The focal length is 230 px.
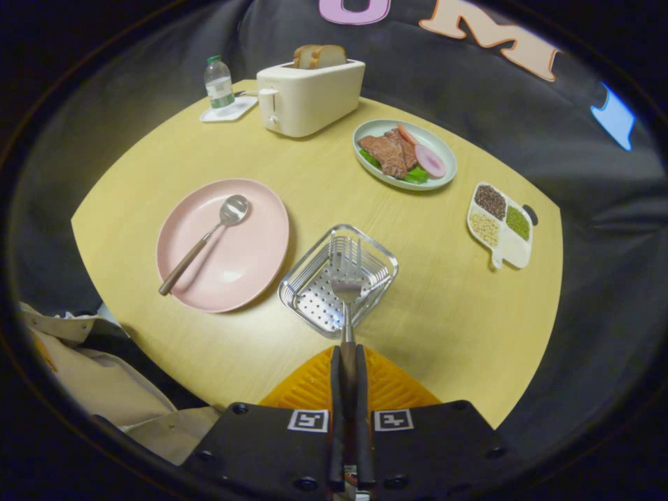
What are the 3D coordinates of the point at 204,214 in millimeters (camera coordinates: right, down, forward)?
(-205, -66, 314)

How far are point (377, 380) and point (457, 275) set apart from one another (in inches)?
10.30

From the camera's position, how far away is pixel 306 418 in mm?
59

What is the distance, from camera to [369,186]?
0.354 metres

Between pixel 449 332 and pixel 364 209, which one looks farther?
pixel 364 209

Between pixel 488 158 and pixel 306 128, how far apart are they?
42.5 cm

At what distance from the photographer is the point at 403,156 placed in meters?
0.327

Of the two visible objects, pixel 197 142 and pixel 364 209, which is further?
pixel 197 142

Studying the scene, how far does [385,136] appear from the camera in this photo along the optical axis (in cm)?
37.2

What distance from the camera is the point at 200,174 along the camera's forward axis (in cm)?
35.9

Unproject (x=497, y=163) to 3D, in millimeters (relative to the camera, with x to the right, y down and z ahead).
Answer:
(393, -253, 411)

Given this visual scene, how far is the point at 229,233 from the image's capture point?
307 mm

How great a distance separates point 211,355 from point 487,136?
784 millimetres

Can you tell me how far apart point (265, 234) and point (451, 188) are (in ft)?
1.081

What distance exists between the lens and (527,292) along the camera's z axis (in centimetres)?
28.6

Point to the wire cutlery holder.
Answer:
(317, 295)

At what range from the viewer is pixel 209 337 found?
0.256 m

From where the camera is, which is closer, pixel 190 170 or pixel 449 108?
pixel 190 170
